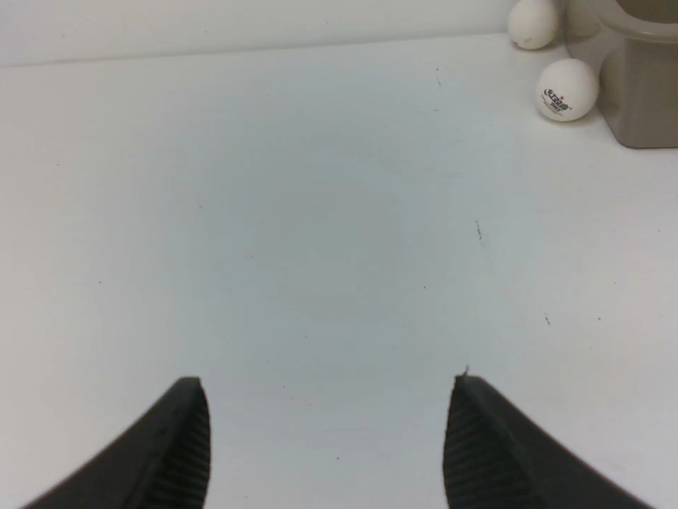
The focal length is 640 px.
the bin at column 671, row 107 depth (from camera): 38.0 cm.
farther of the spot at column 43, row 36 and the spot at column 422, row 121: The spot at column 43, row 36.
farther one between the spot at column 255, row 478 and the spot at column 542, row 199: The spot at column 542, row 199.
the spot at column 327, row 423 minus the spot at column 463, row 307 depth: -4.7 cm.
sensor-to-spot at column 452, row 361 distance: 29.4 cm.
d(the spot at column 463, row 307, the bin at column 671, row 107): 18.3 cm.
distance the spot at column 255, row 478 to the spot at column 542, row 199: 23.3 cm.
